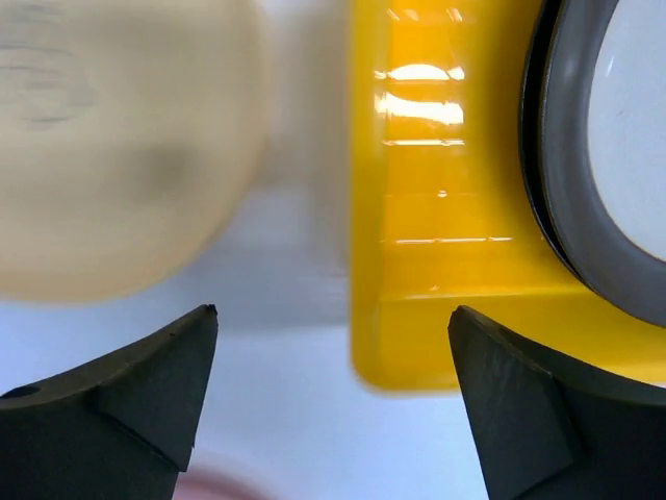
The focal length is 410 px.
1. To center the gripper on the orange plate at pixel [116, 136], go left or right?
Left, that's it.
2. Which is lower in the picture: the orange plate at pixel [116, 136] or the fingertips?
In the picture, the fingertips appear lower than the orange plate at pixel [116, 136].
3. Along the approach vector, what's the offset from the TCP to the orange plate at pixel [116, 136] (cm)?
8 centimetres more.
